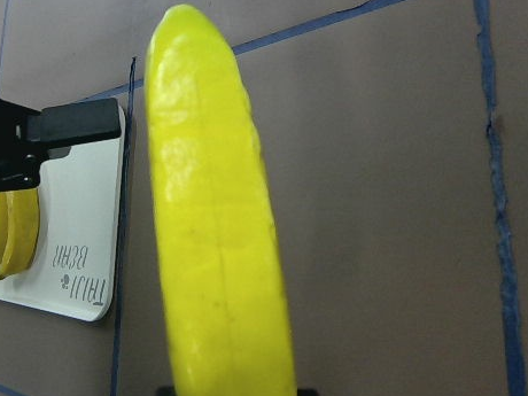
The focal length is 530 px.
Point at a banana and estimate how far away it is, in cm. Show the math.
Location: (226, 313)
Edges: (155, 218), (270, 203)
Apparent span = sqrt((270 - 155)^2 + (218 - 203)^2) = 116 px
Real span ≈ 2.7 cm
Distance = focal length * real span / apparent span = 530 * 2.7 / 116 = 12.3 cm
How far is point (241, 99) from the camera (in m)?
0.130
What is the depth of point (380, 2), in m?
0.430
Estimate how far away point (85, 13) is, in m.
0.781
